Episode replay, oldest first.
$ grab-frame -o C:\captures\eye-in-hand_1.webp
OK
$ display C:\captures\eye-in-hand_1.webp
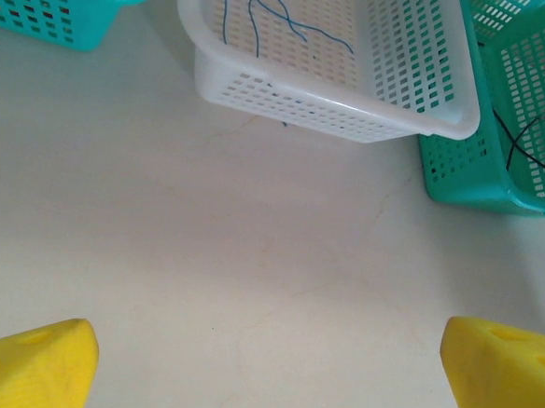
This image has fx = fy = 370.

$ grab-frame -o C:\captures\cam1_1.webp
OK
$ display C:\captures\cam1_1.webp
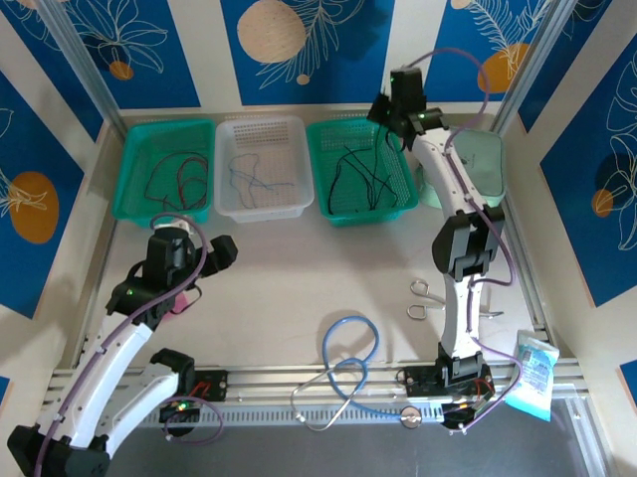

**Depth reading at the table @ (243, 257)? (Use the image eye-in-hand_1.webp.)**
Around 29.7 centimetres.

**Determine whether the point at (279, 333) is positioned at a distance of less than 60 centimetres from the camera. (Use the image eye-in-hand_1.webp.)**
Yes.

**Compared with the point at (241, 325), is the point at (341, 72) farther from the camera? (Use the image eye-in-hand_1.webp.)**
Yes.

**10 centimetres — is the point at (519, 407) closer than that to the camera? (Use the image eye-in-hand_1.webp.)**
Yes.

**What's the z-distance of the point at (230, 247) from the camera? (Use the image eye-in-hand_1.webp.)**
Around 29.4 centimetres.

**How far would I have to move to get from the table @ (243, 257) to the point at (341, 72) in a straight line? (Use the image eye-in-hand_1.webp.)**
Around 23.7 centimetres.

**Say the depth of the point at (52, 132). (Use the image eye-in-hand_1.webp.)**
Around 25.6 centimetres.

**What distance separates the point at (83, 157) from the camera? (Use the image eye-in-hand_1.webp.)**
Around 26.1 centimetres.

